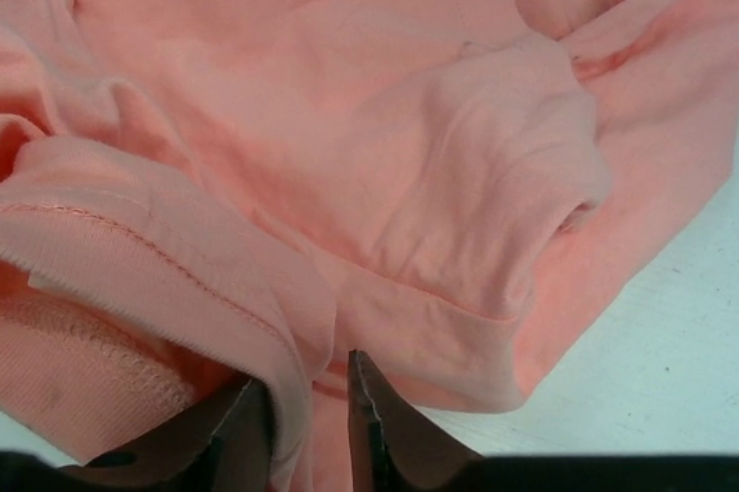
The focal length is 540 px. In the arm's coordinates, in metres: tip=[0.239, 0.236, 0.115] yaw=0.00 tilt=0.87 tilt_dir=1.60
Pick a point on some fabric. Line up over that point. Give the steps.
Fabric: pixel (289, 116)
Spot straight below the gripper: (312, 364)
Offset right in the image ≈ -0.013 m
Offset up in the image ≈ 0.086 m
Image right, in the arm's axes = (cos(yaw), sin(yaw)) = (cos(0.00), sin(0.00)) = (1.000, 0.000)
Image up, in the arm's axes = (-sin(yaw), cos(yaw)) = (0.000, 1.000)
Move = offset right × image right + offset up × image up = -0.013 × (1.000, 0.000) + 0.086 × (0.000, 1.000) = (-0.013, 0.086) m
New position = tip + move = (0.239, 0.236) + (-0.013, 0.086) = (0.226, 0.322) m
Distance to move = √((-0.013)² + 0.086²) = 0.087 m
Lined up before the move (within 0.02 m)? 0.087 ≥ 0.02, so no
